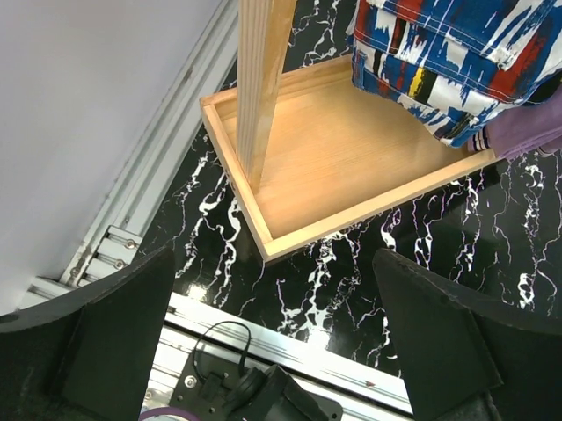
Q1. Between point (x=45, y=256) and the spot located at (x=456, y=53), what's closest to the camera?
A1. The spot located at (x=456, y=53).

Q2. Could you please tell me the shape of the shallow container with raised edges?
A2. Rectangular

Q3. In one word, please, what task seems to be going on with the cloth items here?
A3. Sorting

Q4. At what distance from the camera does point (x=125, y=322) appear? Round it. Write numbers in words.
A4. Ten centimetres.

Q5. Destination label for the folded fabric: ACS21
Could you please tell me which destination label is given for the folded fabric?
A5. The destination label for the folded fabric is ACS21.

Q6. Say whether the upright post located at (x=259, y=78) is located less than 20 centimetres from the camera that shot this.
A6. No.

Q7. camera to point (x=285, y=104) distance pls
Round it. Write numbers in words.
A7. Fifty-four centimetres.

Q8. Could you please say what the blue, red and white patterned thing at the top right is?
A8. Folded patterned fabric

